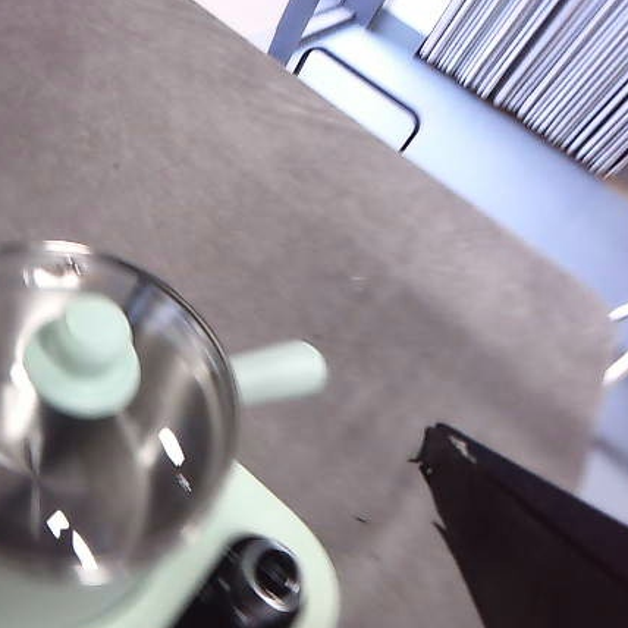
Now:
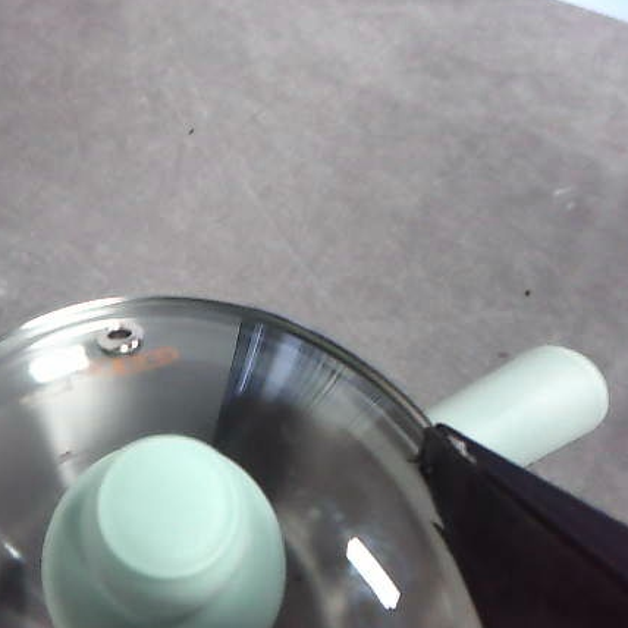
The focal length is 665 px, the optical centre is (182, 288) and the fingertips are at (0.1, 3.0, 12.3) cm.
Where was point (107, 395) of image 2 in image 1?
[53, 302]
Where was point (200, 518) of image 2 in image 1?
[113, 334]
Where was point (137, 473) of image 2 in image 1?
[85, 313]
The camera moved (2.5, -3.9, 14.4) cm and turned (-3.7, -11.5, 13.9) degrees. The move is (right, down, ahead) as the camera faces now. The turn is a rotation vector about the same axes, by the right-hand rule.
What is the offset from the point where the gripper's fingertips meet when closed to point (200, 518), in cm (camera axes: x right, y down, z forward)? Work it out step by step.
In image 1: (113, 334)
Lens distortion: small
Without the rotation = (113, 334) rotated by (3.7, 11.5, -13.9) degrees = (254, 290)
Shift in y = 290 - 518 = -228 px
Pixels from centre = 290 - 288 = 2 px
Depth = (focal length * move down - pixels from centre * move ahead) / shift = (665 * (-3.9) - 2 * 14.4) / (-228) = (-2593.5 - 28.8) / (-228) = -2622.3 / (-228) = 11.5 cm
Right of the camera = (x - centre x) * depth / focal length = (200 - 182) * 11.5 / 665 = 0.3 cm
Down from the camera = (y - centre y) * depth / focal length = (518 - 288) * 11.5 / 665 = 4.0 cm
Offset = (right, down, depth) - fingertips = (0.3, 4.0, 11.5) - (0.1, 3.0, 12.3) = (0.2, 1.0, -0.8) cm
Is that point where the fingertips would close? yes
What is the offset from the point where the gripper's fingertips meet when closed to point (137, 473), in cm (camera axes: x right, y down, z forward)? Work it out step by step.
In image 1: (85, 313)
Lens distortion: small
Without the rotation = (85, 313) rotated by (3.7, 11.5, -13.9) degrees = (222, 277)
Shift in y = 277 - 473 = -196 px
Pixels from centre = 277 - 288 = -11 px
Depth = (focal length * move down - pixels from centre * move ahead) / shift = (665 * (-3.9) - (-11) * 14.4) / (-196) = (-2593.5 - (-158.4)) / (-196) = -2435.1 / (-196) = 12.4 cm
Right of the camera = (x - centre x) * depth / focal length = (137 - 182) * 12.4 / 665 = -0.8 cm
Down from the camera = (y - centre y) * depth / focal length = (473 - 288) * 12.4 / 665 = 3.4 cm
Offset = (right, down, depth) - fingertips = (-0.8, 3.4, 12.4) - (0.1, 3.0, 12.3) = (-0.9, 0.4, 0.1) cm
Is that point where the fingertips would close? yes
